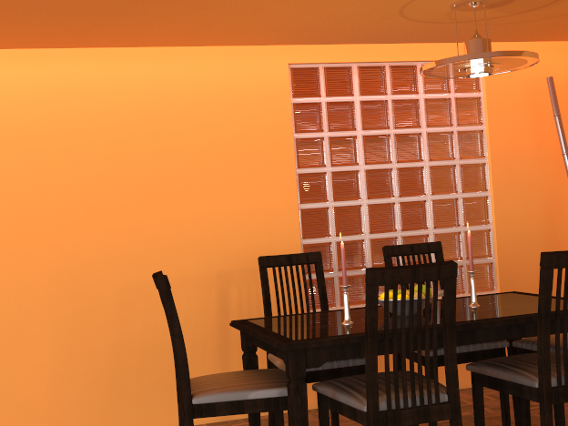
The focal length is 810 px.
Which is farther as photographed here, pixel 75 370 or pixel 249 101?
pixel 249 101

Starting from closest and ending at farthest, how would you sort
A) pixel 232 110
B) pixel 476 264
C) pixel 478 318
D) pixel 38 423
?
pixel 478 318, pixel 38 423, pixel 232 110, pixel 476 264

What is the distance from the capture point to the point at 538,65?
4423 mm

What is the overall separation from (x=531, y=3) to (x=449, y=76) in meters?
0.41

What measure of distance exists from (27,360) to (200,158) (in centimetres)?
122

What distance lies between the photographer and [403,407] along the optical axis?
240 cm

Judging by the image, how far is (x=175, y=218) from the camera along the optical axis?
3820 millimetres

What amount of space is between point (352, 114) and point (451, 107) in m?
0.56

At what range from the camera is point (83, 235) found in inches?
145

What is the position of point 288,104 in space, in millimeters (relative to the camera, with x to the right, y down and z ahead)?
(19, -538, 3999)

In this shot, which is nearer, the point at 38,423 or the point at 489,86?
the point at 38,423

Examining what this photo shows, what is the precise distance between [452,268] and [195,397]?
93 cm

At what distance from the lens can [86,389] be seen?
3681 mm

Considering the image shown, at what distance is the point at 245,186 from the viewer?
3.93 metres

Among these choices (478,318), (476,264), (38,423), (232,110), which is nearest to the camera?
(478,318)

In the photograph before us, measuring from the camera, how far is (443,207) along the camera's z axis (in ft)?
13.9

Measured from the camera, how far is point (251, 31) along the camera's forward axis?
10.6ft

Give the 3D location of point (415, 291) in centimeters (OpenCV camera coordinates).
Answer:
(48, 29, 298)

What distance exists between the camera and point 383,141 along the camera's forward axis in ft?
13.7

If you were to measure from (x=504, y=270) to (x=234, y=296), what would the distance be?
148cm

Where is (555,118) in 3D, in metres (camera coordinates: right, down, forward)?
(1.38, -0.48, 4.17)

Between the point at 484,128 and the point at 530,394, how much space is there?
6.67ft

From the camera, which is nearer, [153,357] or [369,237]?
[153,357]
